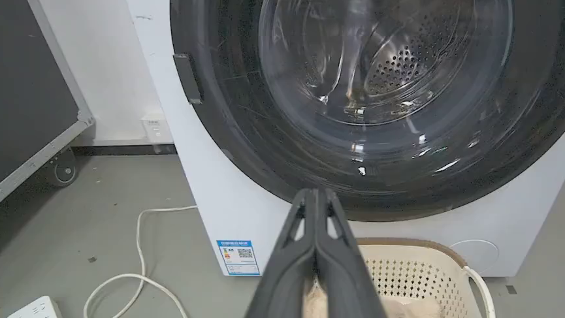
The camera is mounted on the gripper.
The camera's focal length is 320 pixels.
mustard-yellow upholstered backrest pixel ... no mustard-yellow upholstered backrest in this image
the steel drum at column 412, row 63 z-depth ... 43 cm
